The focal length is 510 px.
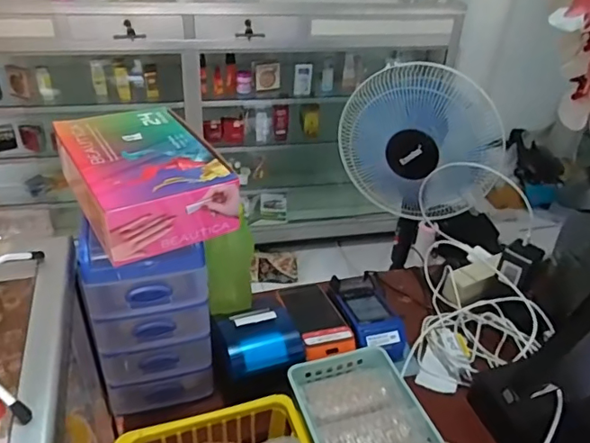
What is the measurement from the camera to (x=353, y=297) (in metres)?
0.822

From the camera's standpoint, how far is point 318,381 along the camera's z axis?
0.660 meters

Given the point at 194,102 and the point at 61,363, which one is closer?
the point at 61,363

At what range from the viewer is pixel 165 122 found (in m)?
0.625

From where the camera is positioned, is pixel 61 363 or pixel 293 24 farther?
pixel 293 24

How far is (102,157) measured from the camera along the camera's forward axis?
0.541 meters

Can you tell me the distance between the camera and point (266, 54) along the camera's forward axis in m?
1.754

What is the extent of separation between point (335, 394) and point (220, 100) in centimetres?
135.2

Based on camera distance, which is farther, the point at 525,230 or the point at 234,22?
the point at 525,230

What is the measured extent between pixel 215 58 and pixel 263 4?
239 mm

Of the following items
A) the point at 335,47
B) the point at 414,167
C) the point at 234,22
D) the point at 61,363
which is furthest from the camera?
the point at 335,47

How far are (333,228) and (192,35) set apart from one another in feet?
3.150

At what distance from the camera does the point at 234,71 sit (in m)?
1.769

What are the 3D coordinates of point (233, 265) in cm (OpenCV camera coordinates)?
(-9.0, 6.3, 74.3)

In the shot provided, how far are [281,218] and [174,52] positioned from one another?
784mm

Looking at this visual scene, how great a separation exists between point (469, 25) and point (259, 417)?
89.83 inches

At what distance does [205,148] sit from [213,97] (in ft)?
4.149

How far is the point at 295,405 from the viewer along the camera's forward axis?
2.009ft

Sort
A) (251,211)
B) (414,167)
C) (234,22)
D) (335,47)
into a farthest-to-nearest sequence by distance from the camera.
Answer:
(251,211)
(335,47)
(234,22)
(414,167)

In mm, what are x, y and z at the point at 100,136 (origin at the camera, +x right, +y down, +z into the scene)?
(-221, -96, 578)

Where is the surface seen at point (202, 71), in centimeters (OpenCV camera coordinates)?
(-31.3, -50.8, 173.1)

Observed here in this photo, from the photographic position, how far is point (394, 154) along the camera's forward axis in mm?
1273

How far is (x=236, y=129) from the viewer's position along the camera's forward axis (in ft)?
6.068
